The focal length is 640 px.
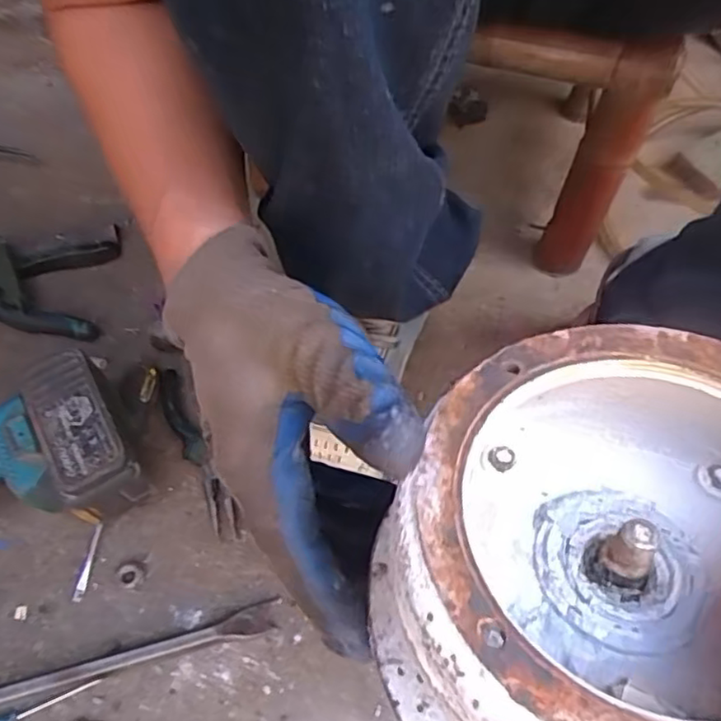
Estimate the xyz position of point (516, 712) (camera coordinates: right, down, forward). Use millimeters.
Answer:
(37, 85, 156)

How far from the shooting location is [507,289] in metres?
0.625

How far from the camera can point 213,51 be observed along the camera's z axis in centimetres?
22.7

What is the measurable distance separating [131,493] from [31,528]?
0.102 meters

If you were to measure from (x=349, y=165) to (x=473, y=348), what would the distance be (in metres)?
0.347

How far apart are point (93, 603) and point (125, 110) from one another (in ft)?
1.083

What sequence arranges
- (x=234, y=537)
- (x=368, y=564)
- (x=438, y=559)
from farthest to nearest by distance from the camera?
(x=234, y=537) > (x=368, y=564) > (x=438, y=559)

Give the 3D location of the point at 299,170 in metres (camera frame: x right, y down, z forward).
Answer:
(-0.026, -0.077, 0.262)

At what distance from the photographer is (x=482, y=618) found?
0.554 ft

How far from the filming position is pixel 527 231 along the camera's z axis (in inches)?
26.02

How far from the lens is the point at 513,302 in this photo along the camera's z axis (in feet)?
2.014

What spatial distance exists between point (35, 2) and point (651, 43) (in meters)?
0.783

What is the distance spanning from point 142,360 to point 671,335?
0.428m

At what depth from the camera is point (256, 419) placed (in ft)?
0.766

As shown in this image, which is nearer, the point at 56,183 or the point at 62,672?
the point at 62,672

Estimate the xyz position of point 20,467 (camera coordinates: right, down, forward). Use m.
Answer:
(-0.228, 0.072, 0.408)

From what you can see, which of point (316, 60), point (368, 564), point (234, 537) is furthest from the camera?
point (234, 537)

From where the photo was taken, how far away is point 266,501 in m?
0.230

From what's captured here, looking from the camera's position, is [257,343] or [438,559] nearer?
[438,559]

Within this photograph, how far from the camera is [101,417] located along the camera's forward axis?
16.46 inches

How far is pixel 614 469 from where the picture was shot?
24.6 cm

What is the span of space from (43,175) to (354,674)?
624 millimetres

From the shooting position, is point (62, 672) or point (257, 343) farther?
point (62, 672)
